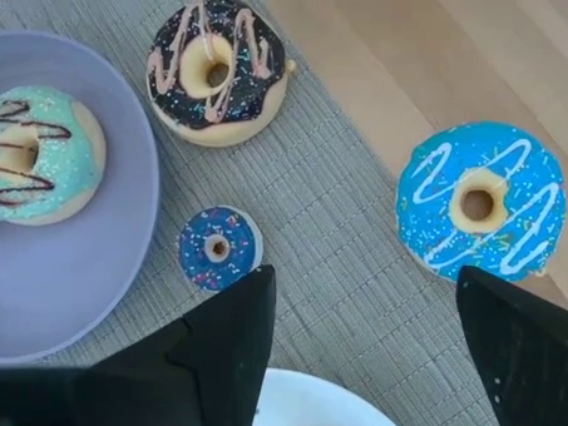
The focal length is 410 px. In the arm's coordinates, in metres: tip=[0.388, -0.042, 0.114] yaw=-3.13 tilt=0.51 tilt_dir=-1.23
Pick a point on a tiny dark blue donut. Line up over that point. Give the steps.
Tiny dark blue donut: pixel (217, 248)
Going straight down, the gripper lands at: (387, 284)
Gap right in the image: about -0.097 m
Gap up in the image: about 0.020 m
Image right, in the arm's axes = (cos(yaw), sin(yaw)) = (cos(-3.13), sin(-3.13)) = (-1.000, -0.012)
Image up, in the arm's axes = (-sin(yaw), cos(yaw)) = (0.012, -1.000)
Move = gap right * image right + gap up * image up = -0.097 * (-1.000, -0.012) + 0.020 * (0.012, -1.000) = (0.097, -0.019) m
Target = tip + move = (0.388, -0.042) + (0.097, -0.019) = (0.485, -0.061) m
Length of the move = sqrt(0.097^2 + (-0.019)^2) = 0.099 m
Lined up to begin with (within 0.02 m)? 0.099 >= 0.02, so no
